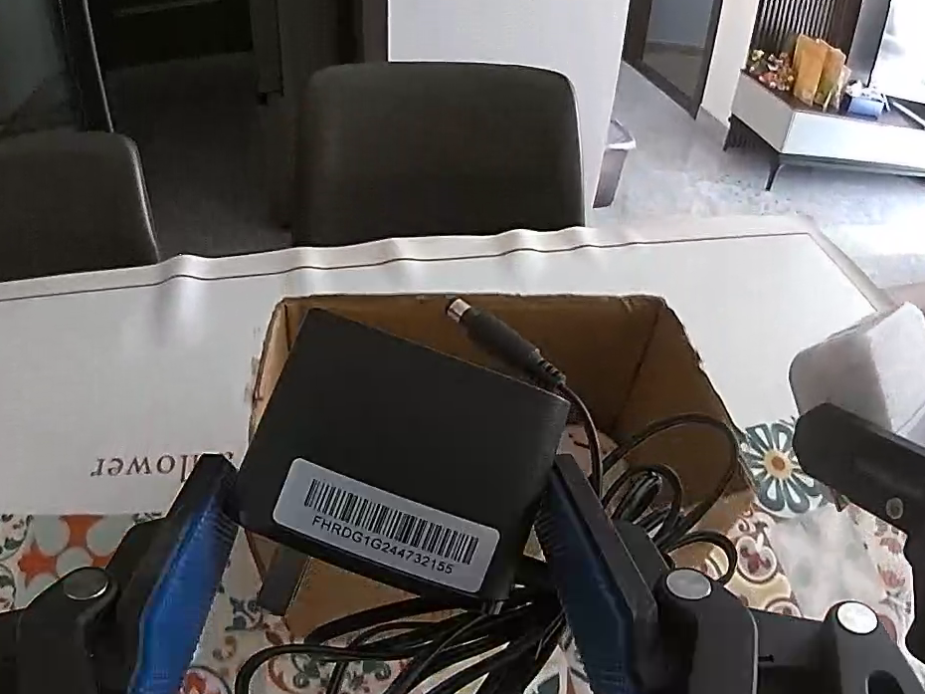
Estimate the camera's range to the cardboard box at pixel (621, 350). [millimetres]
The depth of the cardboard box at pixel (621, 350) is 370 millimetres.
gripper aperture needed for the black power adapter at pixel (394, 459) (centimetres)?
The estimated width of the black power adapter at pixel (394, 459) is 5.0 centimetres.
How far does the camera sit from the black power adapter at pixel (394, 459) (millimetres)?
The range from the camera to the black power adapter at pixel (394, 459) is 102 millimetres.
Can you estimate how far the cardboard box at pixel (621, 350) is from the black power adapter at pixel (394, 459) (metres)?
The cardboard box at pixel (621, 350) lies at a distance from the black power adapter at pixel (394, 459) of about 0.307 metres.
